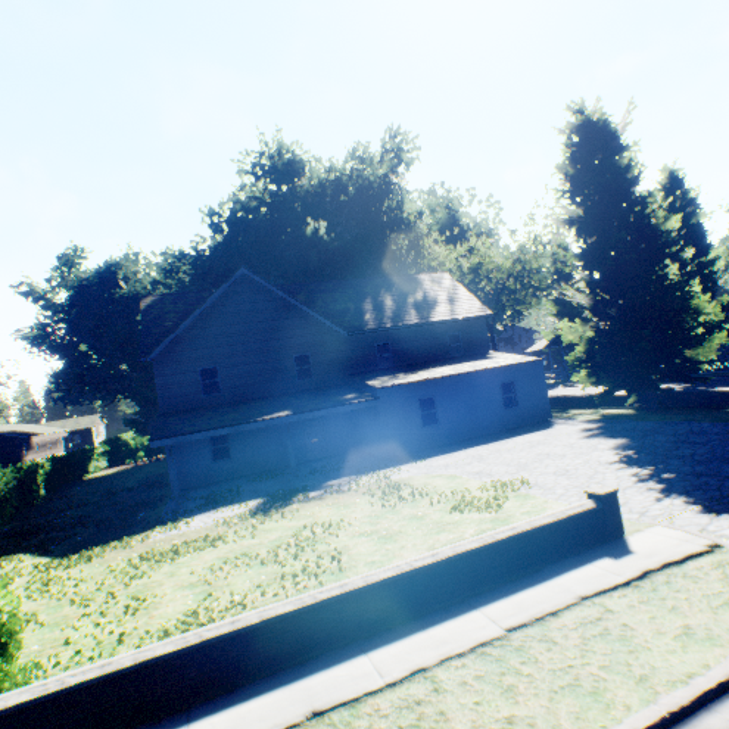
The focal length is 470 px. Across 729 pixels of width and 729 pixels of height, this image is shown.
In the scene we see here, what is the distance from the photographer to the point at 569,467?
576 inches

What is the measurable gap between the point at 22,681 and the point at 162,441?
14085mm

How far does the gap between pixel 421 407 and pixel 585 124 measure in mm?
16804

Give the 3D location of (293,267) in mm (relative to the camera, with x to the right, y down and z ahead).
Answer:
(-6201, -8778, 42754)

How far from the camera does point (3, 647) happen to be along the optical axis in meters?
6.56

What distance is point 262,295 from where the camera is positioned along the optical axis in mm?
27122

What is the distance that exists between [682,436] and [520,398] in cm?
1022

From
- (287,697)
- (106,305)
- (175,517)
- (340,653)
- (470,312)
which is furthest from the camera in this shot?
(106,305)

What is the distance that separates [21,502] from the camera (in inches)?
1023

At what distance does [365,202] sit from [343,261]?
907 centimetres

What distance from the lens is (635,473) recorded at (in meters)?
12.6

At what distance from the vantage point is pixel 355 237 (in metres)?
40.7

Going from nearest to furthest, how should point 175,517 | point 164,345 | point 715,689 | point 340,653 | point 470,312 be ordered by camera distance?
point 715,689, point 340,653, point 175,517, point 164,345, point 470,312

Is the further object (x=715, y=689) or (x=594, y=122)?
(x=594, y=122)

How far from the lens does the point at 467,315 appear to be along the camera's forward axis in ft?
101

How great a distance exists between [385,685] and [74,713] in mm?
3722

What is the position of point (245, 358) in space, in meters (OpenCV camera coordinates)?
(-6.47, -0.36, 26.55)

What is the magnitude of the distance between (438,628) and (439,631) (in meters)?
0.08

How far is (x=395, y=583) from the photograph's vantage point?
286 inches

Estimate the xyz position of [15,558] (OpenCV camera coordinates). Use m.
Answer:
(-11.14, 6.22, 16.21)

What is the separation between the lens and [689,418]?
1873cm

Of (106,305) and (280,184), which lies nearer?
(280,184)

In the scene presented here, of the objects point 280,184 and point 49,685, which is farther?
point 280,184
